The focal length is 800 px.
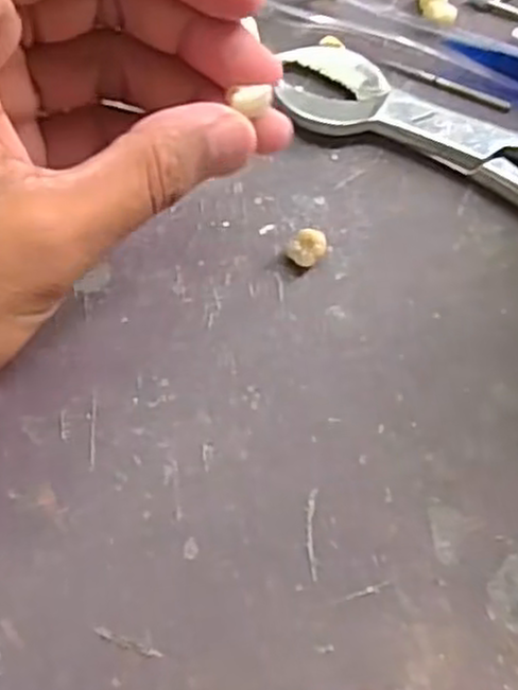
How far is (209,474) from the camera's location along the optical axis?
0.696ft

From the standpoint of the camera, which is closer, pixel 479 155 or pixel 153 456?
pixel 153 456

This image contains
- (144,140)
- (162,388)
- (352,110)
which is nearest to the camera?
(144,140)

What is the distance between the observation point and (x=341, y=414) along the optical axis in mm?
219

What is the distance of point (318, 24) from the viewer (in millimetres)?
254

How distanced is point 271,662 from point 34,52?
15.6cm

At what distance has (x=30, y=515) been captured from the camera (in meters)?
0.20

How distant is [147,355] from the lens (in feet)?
0.72

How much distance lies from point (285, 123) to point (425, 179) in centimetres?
6.4

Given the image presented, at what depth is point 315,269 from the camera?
230mm

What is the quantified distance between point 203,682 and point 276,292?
0.10m

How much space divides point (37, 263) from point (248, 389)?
0.262 feet

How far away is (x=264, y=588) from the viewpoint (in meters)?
0.20

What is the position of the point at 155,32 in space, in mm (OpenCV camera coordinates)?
(-25, -74, 182)

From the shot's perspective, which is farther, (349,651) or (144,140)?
(349,651)

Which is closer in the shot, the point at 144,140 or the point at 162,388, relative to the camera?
the point at 144,140

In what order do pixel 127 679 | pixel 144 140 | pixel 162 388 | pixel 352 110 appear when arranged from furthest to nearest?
pixel 352 110, pixel 162 388, pixel 127 679, pixel 144 140

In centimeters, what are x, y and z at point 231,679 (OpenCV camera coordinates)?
(-0.7, 7.9, 19.9)

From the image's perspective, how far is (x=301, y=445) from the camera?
0.22 meters

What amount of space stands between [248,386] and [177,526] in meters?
0.04

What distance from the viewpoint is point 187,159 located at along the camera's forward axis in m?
0.17

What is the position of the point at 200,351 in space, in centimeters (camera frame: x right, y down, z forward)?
(-1.7, 0.1, 22.1)
